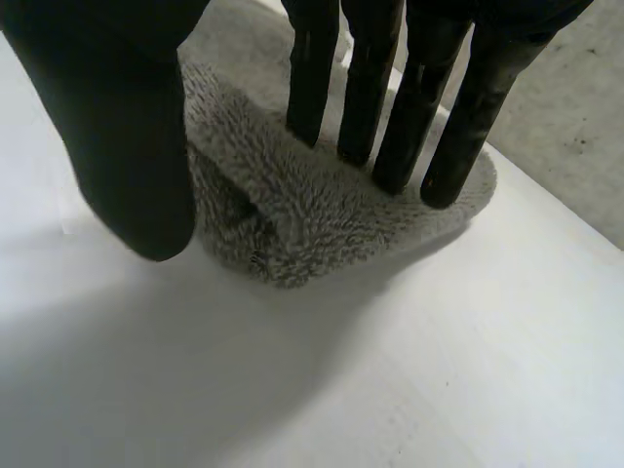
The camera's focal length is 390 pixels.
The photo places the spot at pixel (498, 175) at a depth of 21in.
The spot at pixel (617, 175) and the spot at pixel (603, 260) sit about 5in from each other.
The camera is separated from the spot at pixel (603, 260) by 19in.
